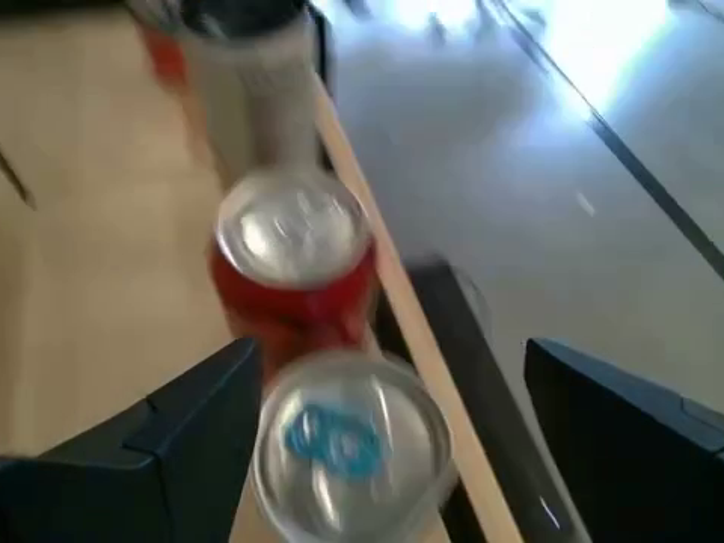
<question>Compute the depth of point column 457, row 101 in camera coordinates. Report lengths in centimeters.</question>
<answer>Roughly 190.3cm.</answer>
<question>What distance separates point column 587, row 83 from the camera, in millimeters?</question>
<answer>It's 2022mm away.</answer>
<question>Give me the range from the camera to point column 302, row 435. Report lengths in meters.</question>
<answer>About 0.128m from the camera.</answer>
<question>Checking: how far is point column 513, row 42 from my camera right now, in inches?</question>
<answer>I'd estimate 85.2in.</answer>
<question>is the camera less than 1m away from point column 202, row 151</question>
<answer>yes</answer>
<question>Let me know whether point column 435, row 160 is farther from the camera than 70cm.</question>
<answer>yes</answer>
